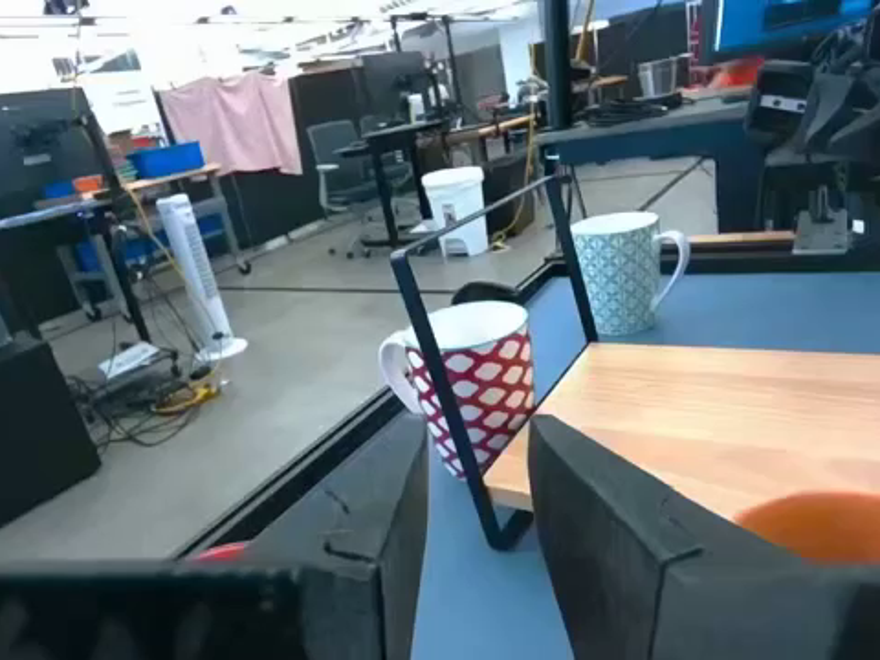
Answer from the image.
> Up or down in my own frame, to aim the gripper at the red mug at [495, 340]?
It's down.
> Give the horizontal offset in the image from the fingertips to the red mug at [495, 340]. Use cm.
Roughly 3.2 centimetres right.
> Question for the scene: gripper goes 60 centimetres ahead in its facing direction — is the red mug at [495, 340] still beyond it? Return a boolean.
false
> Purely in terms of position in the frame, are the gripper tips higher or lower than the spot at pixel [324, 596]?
The gripper tips are higher in the frame.
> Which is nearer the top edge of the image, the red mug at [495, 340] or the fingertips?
The red mug at [495, 340] is nearer the top of the image than the fingertips.
